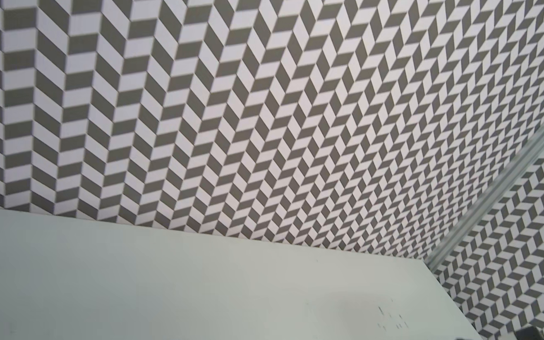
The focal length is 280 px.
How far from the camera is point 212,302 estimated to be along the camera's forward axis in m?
0.424

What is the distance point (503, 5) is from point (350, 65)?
277mm

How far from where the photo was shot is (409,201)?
65.5 cm

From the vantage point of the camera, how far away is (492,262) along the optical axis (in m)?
0.689

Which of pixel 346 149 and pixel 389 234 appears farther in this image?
pixel 389 234

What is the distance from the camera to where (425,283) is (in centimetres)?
72.2

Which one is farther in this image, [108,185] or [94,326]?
[108,185]

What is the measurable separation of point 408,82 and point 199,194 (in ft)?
1.338

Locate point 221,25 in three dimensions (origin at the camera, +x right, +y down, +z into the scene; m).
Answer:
(-0.057, -0.165, 0.364)

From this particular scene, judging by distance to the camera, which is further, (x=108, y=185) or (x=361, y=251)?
(x=361, y=251)

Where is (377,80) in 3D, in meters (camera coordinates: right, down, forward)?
(0.180, -0.139, 0.458)

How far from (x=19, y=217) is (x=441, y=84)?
0.692 metres

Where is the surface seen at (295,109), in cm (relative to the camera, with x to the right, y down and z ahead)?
(4.2, -8.8, 45.2)

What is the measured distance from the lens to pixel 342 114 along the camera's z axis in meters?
0.479

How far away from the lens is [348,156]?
534 millimetres

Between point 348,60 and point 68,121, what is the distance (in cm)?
38.6

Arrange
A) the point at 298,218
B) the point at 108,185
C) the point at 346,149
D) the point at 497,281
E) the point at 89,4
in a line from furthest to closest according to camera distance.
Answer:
the point at 497,281
the point at 298,218
the point at 346,149
the point at 108,185
the point at 89,4

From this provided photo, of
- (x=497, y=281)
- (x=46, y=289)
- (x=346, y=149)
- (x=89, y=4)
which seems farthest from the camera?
(x=497, y=281)

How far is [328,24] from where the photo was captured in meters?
0.393

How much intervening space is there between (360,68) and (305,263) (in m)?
0.376

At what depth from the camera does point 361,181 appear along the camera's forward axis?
1.896 feet

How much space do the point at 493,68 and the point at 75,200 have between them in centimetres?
74.5

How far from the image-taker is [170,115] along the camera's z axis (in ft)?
1.343
